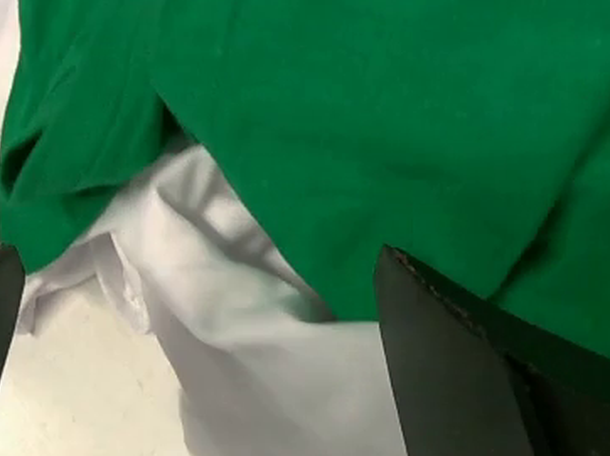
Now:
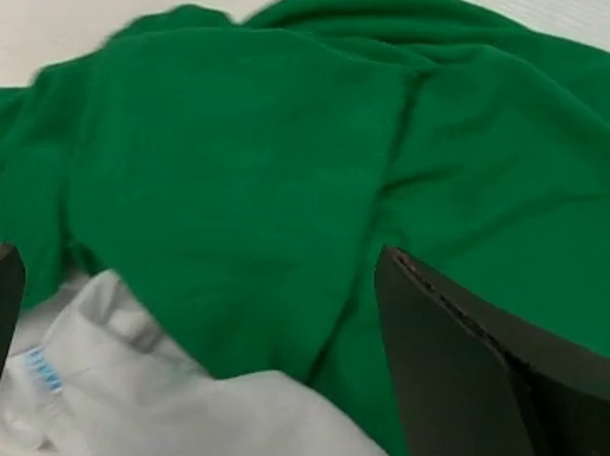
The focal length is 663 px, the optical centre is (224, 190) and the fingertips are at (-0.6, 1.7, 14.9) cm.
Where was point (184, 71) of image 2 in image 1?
out of view
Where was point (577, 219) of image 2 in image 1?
out of view
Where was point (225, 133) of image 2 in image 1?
out of view
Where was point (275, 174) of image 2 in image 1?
[447, 33]
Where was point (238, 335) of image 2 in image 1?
[359, 255]
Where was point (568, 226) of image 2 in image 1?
out of view
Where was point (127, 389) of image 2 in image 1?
[194, 306]
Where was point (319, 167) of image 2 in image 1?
[524, 28]
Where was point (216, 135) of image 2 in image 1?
out of view
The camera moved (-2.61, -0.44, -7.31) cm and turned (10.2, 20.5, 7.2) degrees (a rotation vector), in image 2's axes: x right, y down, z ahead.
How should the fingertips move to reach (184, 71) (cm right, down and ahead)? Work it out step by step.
In image 1: out of view, so can't triangulate
Depth by eye: about 24.0 cm
Right of the camera = (x - centre x) * depth / focal length = (184 - 224) * 24.0 / 663 = -1.4 cm
Down from the camera = (y - centre y) * depth / focal length = (71 - 190) * 24.0 / 663 = -4.3 cm
Offset = (right, down, depth) - fingertips = (-1.4, -4.3, 24.0) - (-0.6, 1.7, 14.9) = (-0.8, -6.0, 9.1) cm
Would the fingertips close on that exact spot? no
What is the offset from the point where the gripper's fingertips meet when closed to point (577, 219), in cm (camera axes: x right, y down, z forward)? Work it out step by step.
In image 1: out of view, so can't triangulate
Depth by eye: about 22.4 cm
Right of the camera = (x - centre x) * depth / focal length = (577 - 224) * 22.4 / 663 = 11.9 cm
Down from the camera = (y - centre y) * depth / focal length = (219 - 190) * 22.4 / 663 = 1.0 cm
Offset = (right, down, depth) - fingertips = (11.9, 1.0, 22.4) - (-0.6, 1.7, 14.9) = (12.5, -0.7, 7.5) cm
Would the fingertips close on that exact spot? no
